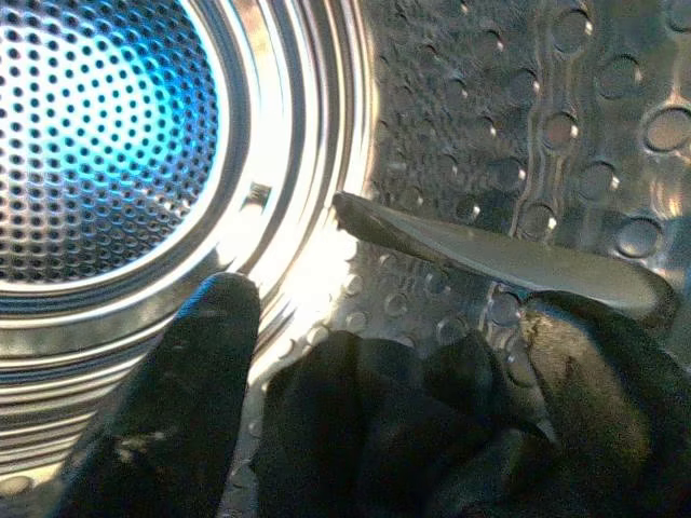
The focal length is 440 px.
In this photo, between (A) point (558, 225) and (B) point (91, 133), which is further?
(B) point (91, 133)

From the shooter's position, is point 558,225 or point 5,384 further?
point 5,384

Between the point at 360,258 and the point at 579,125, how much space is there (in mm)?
244

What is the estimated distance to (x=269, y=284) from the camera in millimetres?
473

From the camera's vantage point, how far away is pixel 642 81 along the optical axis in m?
0.218

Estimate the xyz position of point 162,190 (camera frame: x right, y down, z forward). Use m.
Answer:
(-0.192, -0.070, 0.450)

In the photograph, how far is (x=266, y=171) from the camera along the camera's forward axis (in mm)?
483

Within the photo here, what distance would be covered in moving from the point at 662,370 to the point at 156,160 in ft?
1.524

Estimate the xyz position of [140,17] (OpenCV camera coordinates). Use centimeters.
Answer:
(-19.1, -22.1, 40.0)

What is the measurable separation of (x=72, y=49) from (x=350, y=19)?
25.7 cm

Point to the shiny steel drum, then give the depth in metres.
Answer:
[109, 130], 0.419 metres

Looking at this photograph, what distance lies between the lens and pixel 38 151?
39.7cm

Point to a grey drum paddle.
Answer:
(507, 260)

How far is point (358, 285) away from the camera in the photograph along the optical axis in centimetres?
44.8

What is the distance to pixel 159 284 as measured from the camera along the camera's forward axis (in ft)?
1.477

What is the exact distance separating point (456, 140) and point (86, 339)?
0.385 metres

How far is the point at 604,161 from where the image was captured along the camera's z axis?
243mm

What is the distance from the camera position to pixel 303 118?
47.1 centimetres
